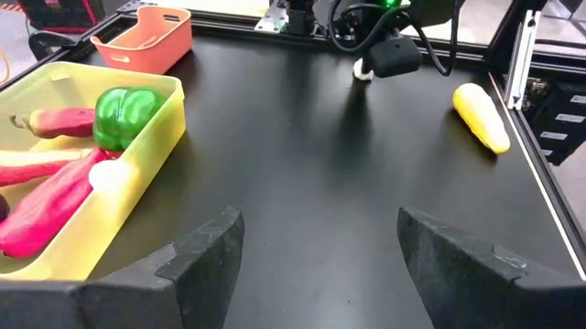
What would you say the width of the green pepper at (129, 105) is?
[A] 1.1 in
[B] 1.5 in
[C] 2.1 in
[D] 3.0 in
D
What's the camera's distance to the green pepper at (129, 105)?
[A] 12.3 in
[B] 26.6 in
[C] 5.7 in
A
